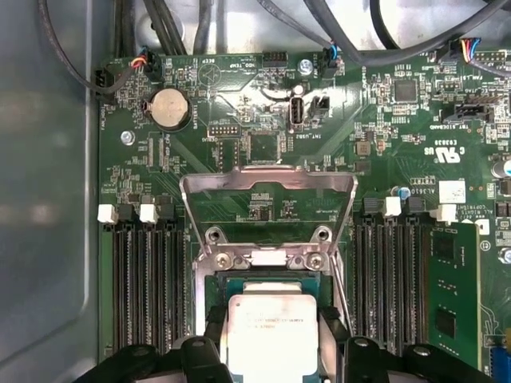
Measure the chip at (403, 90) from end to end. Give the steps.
Actual span ~ 1.1 cm
Endpoints: (394, 90), (416, 90)
Span in pixels = 416 - 394 = 22 px
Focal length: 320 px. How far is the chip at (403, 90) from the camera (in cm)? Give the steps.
Depth = focal length * actual span / span in pixels = 320 * 1.1 / 22 = 16.0 cm
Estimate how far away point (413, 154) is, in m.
0.162
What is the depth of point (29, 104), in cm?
12.4
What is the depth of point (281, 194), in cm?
16.4
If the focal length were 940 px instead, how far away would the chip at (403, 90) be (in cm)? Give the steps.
Depth = focal length * actual span / span in pixels = 940 * 1.1 / 22 = 47.0 cm
